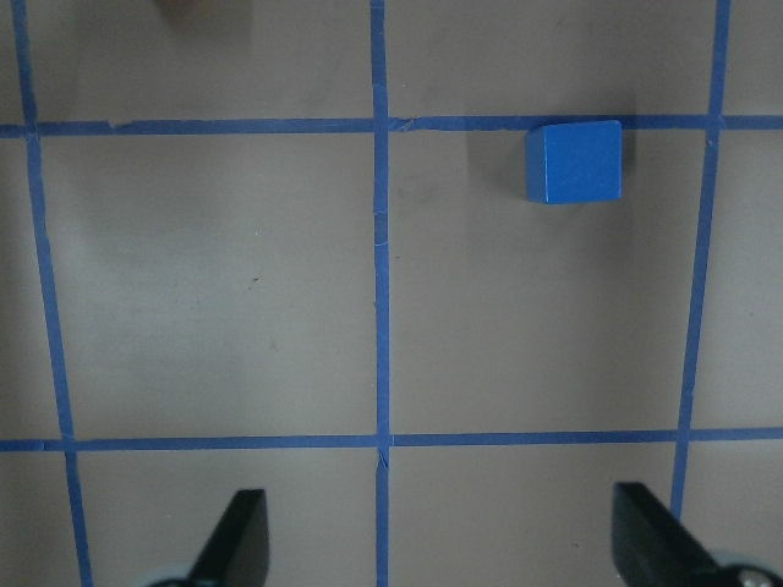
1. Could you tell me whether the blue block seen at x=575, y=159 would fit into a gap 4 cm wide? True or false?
False
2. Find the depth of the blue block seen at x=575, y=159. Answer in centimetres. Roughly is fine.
Around 36 cm
